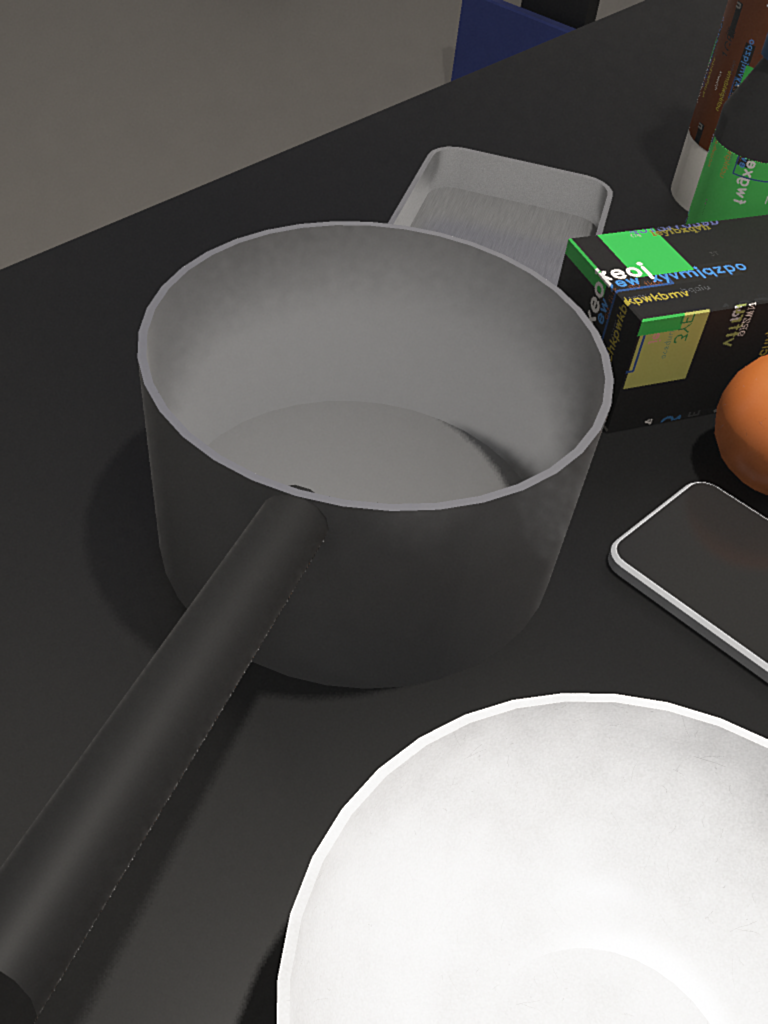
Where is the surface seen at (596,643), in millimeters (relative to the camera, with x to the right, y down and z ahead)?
(83, 52, 420)

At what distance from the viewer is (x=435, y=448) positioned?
48.7 centimetres

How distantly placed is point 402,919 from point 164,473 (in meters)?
0.165

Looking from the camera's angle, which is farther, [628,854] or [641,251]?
[641,251]

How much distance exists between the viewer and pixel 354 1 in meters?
3.183

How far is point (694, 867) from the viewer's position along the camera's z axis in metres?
0.336

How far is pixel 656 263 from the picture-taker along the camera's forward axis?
1.646 feet

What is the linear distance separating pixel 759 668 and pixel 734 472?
0.346 feet

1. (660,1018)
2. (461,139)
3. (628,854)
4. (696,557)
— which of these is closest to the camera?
(660,1018)

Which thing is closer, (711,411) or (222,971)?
(222,971)

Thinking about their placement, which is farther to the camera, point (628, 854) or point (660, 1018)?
point (628, 854)

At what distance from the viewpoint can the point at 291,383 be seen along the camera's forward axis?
1.605 ft

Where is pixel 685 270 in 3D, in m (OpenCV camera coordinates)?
(0.141, -0.113, 0.500)

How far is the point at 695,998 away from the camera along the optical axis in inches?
12.62

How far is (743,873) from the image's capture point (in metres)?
0.332

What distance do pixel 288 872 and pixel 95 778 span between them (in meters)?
0.131

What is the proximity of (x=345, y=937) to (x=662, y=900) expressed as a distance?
0.347 feet

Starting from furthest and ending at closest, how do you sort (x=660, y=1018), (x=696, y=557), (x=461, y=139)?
(x=461, y=139)
(x=696, y=557)
(x=660, y=1018)

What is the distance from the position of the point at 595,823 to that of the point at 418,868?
0.061 m

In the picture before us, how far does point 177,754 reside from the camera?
244 millimetres

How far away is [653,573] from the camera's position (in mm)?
438

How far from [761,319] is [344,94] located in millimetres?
2447

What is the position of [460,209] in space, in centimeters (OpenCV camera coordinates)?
(4.6, -18.2, 64.6)
